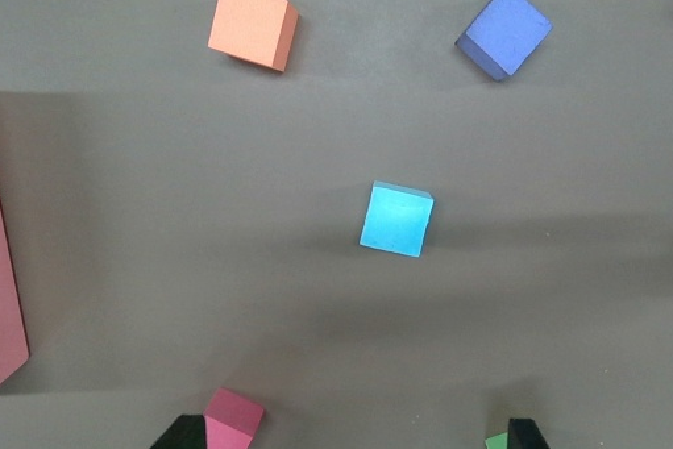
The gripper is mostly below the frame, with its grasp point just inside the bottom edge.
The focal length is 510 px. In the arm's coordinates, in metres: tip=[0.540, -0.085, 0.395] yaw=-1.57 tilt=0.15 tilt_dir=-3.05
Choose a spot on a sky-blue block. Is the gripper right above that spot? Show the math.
Sky-blue block: at (401, 210)
Where the gripper would land: (375, 216)
Gap right in the picture ≈ 0.025 m
Gap up in the picture ≈ 0.006 m
Picture right, in the arm's axes = (cos(yaw), sin(yaw)) = (cos(-1.57), sin(-1.57)) = (0.001, -1.000)
Picture up, in the arm's axes = (-sin(yaw), cos(yaw)) = (1.000, 0.001)
Move = gap right × picture right + gap up × picture up = 0.025 × (0.001, -1.000) + 0.006 × (1.000, 0.001) = (0.006, -0.025) m
Target = tip + move = (0.540, -0.085) + (0.006, -0.025) = (0.546, -0.110) m
Length of the move = √(0.006² + (-0.025)²) = 0.026 m
Lined up (within 0.02 m)? 0.026 ≥ 0.02, so no
